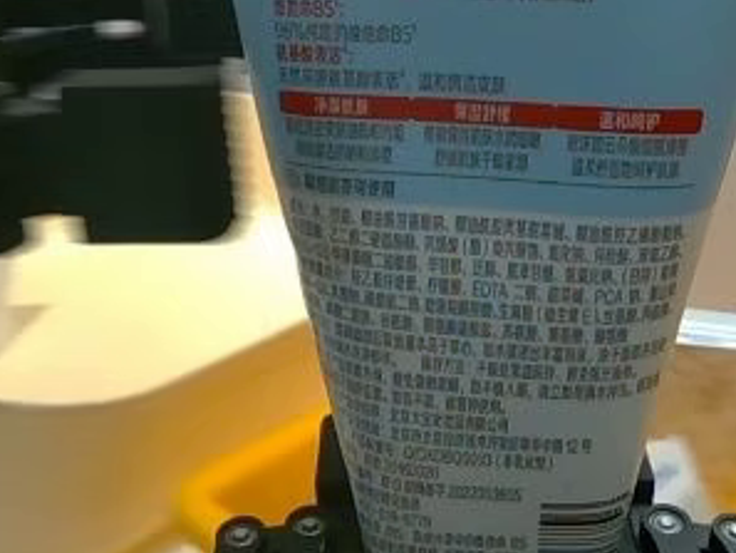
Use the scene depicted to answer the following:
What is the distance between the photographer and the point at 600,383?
0.430 ft

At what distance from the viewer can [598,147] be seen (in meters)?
0.111

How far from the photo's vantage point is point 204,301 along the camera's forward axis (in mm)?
535

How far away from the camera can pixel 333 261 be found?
12.9 centimetres

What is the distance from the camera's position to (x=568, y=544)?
5.65 inches

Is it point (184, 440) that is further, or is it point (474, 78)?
point (184, 440)

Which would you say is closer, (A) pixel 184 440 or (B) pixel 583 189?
(B) pixel 583 189

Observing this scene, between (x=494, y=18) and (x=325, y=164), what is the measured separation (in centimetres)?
2.8

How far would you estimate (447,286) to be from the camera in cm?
12.6

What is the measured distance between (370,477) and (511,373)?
0.029 metres

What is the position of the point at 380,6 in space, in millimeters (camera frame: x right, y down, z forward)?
(1, -30, 107)

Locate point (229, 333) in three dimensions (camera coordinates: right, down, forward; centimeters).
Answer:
(-7.1, 2.9, 50.8)

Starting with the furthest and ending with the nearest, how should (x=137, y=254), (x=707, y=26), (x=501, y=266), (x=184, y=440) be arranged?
(x=137, y=254) → (x=184, y=440) → (x=501, y=266) → (x=707, y=26)

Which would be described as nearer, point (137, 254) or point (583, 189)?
point (583, 189)

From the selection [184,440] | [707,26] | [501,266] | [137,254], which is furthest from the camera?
[137,254]

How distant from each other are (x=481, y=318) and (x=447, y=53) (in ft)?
0.121

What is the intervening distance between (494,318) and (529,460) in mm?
24

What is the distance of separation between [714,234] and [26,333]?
34.3cm

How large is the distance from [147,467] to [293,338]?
0.069 m

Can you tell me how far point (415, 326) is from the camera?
0.429ft

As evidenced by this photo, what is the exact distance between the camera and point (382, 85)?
112 mm

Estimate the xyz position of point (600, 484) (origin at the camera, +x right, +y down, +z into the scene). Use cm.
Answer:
(3.4, 3.0, 13.9)

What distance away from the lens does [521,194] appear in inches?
4.58
